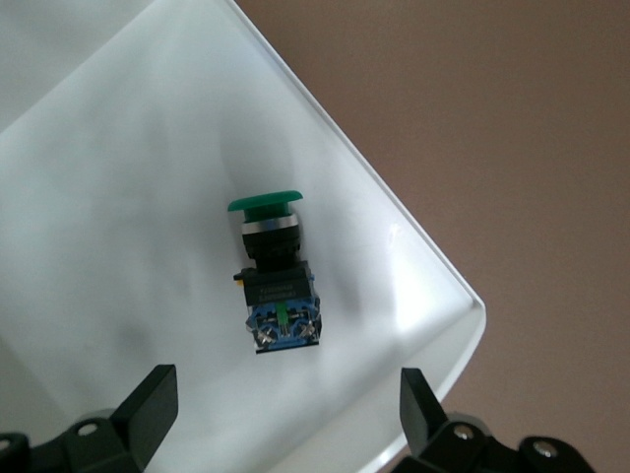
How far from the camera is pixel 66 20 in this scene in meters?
0.189

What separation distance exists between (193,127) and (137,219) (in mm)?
63

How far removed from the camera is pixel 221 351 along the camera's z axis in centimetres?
22.6

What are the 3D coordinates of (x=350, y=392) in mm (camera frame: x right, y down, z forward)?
(20, 92, 225)

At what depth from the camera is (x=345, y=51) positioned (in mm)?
280

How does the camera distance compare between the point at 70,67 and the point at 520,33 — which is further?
the point at 520,33

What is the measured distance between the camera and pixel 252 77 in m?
0.216

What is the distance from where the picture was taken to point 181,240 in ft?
0.732

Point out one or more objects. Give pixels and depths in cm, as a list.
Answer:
- green-capped button (276,276): 19.1 cm

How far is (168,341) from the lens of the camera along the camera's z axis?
226 mm

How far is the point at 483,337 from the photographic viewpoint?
287 mm

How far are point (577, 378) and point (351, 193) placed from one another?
230mm

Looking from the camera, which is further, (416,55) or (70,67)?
(416,55)

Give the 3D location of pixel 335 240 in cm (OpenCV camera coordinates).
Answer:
(1.0, 0.2, 22.3)

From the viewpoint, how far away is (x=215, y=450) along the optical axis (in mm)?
228

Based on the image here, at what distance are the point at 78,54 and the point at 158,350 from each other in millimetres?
173

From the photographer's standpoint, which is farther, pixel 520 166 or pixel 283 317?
pixel 520 166

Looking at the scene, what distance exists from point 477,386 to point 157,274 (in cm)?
24.5
